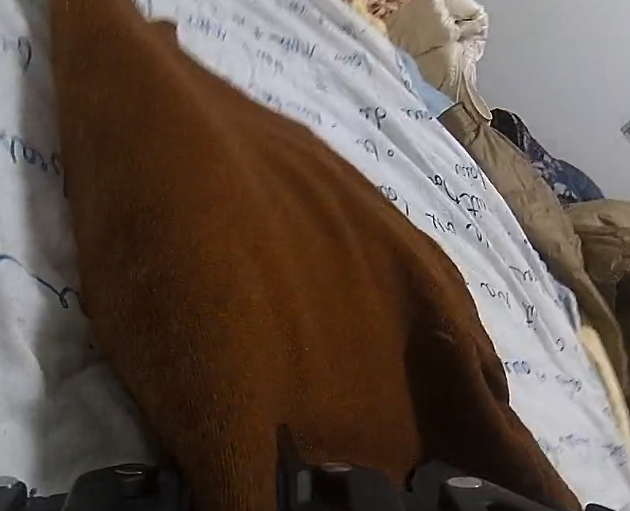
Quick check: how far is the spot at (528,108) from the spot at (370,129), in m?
That's roughly 1.885 m.
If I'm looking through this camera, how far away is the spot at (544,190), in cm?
It's 71.3 cm away.
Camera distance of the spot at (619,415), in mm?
Somewhere near 553 mm.
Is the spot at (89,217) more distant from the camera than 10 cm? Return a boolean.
true
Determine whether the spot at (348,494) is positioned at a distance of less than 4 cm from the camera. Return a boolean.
false
